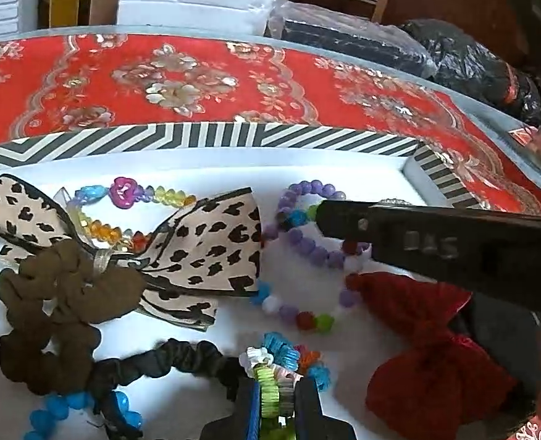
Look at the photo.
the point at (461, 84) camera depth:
76 cm
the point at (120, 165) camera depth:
23 cm
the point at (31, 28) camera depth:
87 cm
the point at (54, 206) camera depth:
16 cm
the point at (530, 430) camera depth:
17 cm
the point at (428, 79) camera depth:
71 cm
